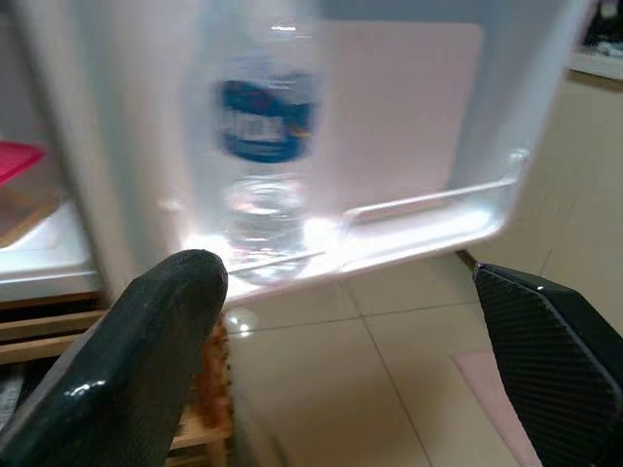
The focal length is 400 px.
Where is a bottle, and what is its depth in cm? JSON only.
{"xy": [267, 88], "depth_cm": 22.0}
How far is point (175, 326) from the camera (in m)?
0.07
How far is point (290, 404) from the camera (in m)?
0.90
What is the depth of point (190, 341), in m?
0.08
